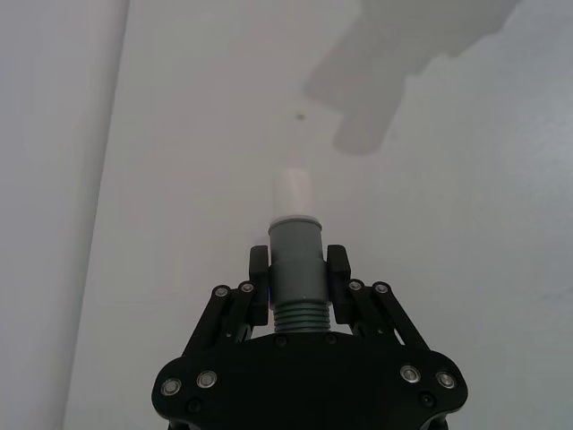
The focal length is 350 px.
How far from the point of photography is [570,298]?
0.482 feet

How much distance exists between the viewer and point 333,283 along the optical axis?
0.460ft

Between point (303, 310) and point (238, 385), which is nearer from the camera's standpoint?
point (238, 385)

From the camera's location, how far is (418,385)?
8.9 centimetres

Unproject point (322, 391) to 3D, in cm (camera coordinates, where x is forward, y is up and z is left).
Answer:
(8.7, -4.3, -0.9)

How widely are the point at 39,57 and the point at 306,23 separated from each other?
19.6 centimetres

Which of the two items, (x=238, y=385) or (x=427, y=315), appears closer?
(x=238, y=385)

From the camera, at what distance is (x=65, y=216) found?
0.210 metres

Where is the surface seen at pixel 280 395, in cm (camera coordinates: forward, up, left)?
(8.6, -4.4, 0.1)

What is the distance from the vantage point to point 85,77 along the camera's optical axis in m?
0.242

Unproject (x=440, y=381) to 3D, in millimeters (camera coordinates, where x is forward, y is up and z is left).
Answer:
(90, -42, -40)

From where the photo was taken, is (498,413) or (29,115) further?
(29,115)

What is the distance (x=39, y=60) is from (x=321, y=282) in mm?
265

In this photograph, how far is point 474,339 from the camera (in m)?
0.150

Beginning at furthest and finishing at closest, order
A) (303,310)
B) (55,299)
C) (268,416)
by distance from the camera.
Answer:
(55,299)
(303,310)
(268,416)

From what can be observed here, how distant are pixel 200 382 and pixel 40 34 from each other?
29.5 centimetres

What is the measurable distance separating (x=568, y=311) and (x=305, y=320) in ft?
0.364

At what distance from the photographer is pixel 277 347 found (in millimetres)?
101

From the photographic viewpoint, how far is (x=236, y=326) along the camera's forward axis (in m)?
0.118

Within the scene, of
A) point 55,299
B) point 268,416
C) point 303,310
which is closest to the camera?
point 268,416

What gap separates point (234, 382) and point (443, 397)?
0.052 meters

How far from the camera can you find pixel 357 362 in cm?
9.5
